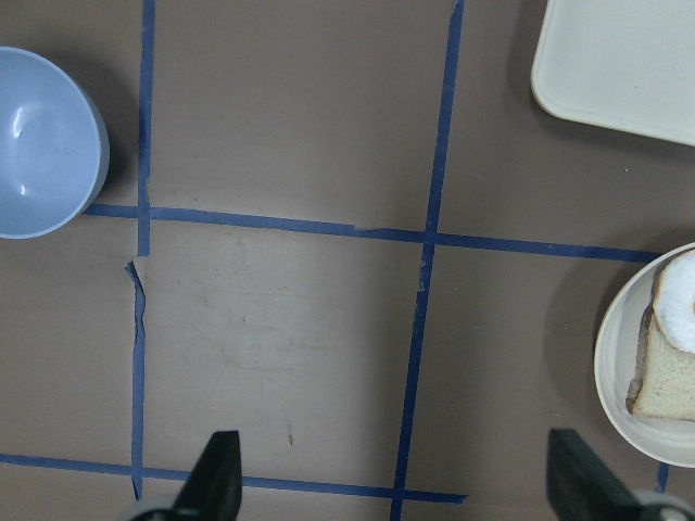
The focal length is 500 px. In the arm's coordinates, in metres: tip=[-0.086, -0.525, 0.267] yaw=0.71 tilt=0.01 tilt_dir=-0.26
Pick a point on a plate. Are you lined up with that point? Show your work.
Plate: pixel (667, 440)
Going straight down, the gripper lands at: (365, 291)
Offset right in the picture: about 0.262 m
Offset up in the picture: about -0.137 m
Picture right, in the arm's axes = (cos(yaw), sin(yaw)) = (cos(0.71), sin(0.71)) = (0.758, 0.652)
Picture up, in the arm's axes = (-sin(yaw), cos(yaw)) = (-0.652, 0.758)
Move = offset right * picture right + offset up * picture up = 0.262 * (0.758, 0.652) + (-0.137) * (-0.652, 0.758) = (0.288, 0.067) m
Target = tip + move = (-0.086, -0.525) + (0.288, 0.067) = (0.202, -0.458) m
Length of the move = sqrt(0.288^2 + 0.067^2) = 0.296 m
Lined up (within 0.02 m)? 0.296 >= 0.02, so no
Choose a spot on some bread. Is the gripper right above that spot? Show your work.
Bread: pixel (662, 385)
Going straight down, the gripper lands at: (365, 291)
Offset right in the picture: about 0.250 m
Offset up in the picture: about -0.084 m
Picture right, in the arm's axes = (cos(yaw), sin(yaw)) = (cos(0.71), sin(0.71)) = (0.758, 0.652)
Picture up, in the arm's axes = (-sin(yaw), cos(yaw)) = (-0.652, 0.758)
Move = offset right * picture right + offset up * picture up = 0.250 * (0.758, 0.652) + (-0.084) * (-0.652, 0.758) = (0.244, 0.099) m
Target = tip + move = (-0.086, -0.525) + (0.244, 0.099) = (0.158, -0.426) m
Length of the move = sqrt(0.244^2 + 0.099^2) = 0.263 m
Lined up (within 0.02 m)? 0.263 >= 0.02, so no
